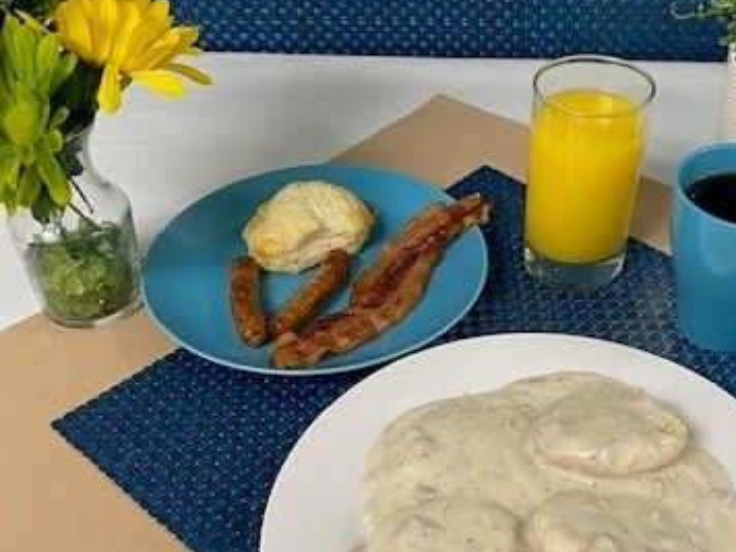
The image puts the blue woven placemat at (259, 422) at a depth of 0.832 m.
Measured from the camera, the glass of orange juice at (584, 168) is 0.875 m away.
Between the surface at (313, 548) and the blue round plate at (220, 240), the greater distance from the camera belongs to the blue round plate at (220, 240).
